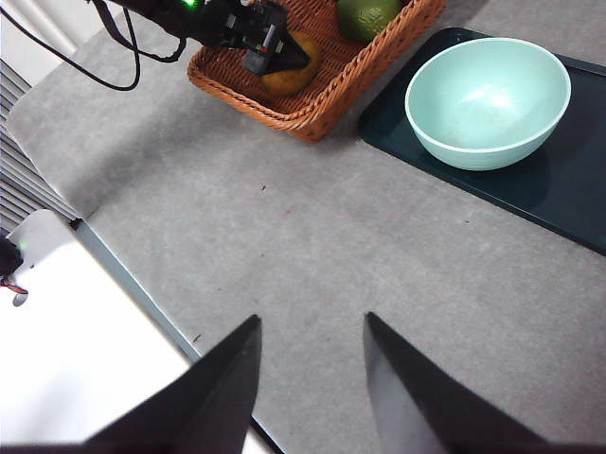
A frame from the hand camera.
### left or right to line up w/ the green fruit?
Confirmed: right.

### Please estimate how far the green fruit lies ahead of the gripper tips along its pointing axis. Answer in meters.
Something like 0.37m.

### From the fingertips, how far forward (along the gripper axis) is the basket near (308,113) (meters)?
Approximately 0.28m.

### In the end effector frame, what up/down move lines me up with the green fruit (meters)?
It's 0.11m up.

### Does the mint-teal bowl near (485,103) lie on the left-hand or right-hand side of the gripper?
Easy: right.

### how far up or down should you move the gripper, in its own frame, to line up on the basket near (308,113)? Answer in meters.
The TCP, moving up or down in the gripper's own frame to center on the basket near (308,113), needs to go 0.03m up.

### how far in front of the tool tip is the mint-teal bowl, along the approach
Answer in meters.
It's 0.29m.

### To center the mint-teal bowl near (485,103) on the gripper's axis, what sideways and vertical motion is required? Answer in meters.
It's 0.16m right and 0.04m up in the gripper's frame.

